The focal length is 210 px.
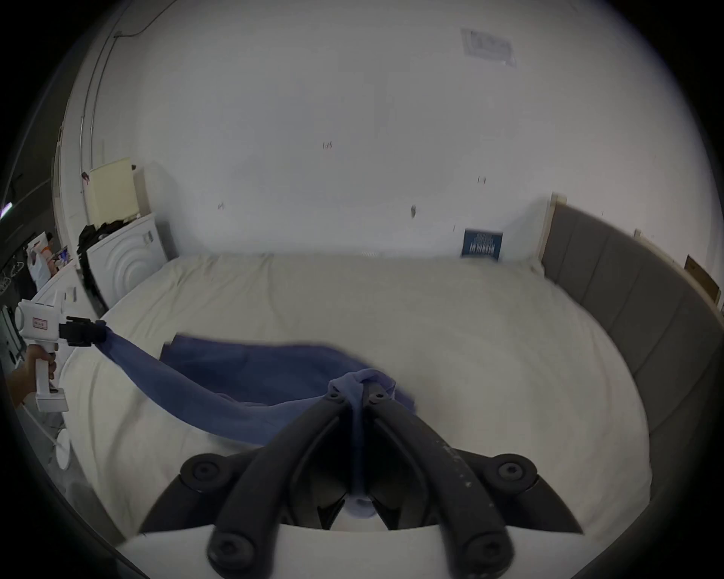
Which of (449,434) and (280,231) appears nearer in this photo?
(449,434)

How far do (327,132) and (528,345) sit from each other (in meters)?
0.96

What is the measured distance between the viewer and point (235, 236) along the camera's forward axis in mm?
1014

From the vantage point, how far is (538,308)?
479 millimetres

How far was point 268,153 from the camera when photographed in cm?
76.0

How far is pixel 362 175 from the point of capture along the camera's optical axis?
0.77 m

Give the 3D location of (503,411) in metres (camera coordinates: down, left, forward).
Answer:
(0.206, -0.238, 0.272)

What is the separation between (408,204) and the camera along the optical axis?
31.32 inches

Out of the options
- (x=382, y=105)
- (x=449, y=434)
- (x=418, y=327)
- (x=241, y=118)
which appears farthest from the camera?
(x=241, y=118)

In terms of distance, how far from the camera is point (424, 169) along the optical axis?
71.0cm

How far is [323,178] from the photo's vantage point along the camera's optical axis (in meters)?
0.79

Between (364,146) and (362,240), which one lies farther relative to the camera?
(362,240)

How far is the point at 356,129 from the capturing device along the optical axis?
0.67m

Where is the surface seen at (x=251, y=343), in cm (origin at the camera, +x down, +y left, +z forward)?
(12.3, 25.6, 44.3)

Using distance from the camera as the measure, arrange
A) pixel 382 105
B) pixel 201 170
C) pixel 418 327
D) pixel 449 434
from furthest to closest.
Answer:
pixel 201 170 → pixel 382 105 → pixel 418 327 → pixel 449 434

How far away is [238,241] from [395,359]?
41.61 inches

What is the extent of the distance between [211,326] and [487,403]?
67.0 cm

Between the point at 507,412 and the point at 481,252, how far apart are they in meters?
0.73

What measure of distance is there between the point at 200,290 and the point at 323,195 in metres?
0.62

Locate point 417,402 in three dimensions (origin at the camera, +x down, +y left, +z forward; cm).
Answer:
(18.7, -9.2, 31.8)

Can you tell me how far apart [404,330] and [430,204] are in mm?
558

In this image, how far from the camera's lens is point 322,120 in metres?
0.66
